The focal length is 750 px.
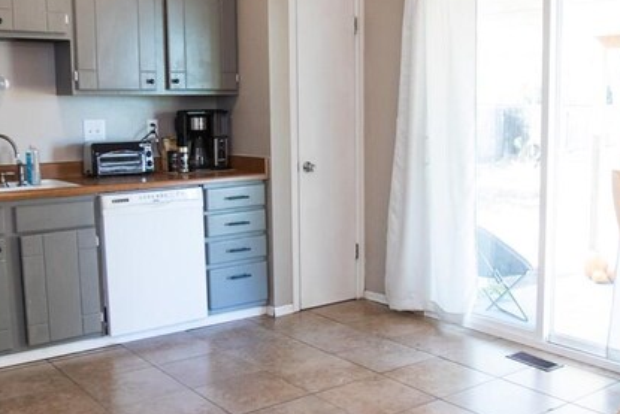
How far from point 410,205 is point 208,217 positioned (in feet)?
4.17

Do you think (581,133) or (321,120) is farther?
(321,120)

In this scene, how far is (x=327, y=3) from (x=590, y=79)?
74.4 inches

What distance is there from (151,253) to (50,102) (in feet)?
3.70

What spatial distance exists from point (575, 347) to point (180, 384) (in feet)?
6.95

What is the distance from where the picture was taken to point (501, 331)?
4.40 m

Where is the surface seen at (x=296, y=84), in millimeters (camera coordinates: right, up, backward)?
(-85, 796, -4883)

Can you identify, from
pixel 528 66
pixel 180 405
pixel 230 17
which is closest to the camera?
pixel 180 405

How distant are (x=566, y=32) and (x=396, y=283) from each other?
1917mm

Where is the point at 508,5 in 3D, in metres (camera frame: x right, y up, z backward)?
(1.14, 1.15, -4.23)

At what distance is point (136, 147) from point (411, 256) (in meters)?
1.89

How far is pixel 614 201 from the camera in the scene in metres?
2.93

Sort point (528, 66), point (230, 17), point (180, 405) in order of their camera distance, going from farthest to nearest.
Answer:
point (230, 17), point (528, 66), point (180, 405)

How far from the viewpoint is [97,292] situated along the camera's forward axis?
4.32m

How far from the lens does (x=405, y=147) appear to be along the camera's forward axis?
476 centimetres

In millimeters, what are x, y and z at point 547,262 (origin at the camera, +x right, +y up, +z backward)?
(1329, -309, -4118)

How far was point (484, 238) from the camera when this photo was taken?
4.56 metres

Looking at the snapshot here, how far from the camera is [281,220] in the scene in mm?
4937

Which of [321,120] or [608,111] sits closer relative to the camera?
[608,111]

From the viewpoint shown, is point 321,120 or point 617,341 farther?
point 321,120

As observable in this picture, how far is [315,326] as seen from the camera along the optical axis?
4.72 meters

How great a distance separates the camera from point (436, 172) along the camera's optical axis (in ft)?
15.0

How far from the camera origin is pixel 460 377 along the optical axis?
148 inches
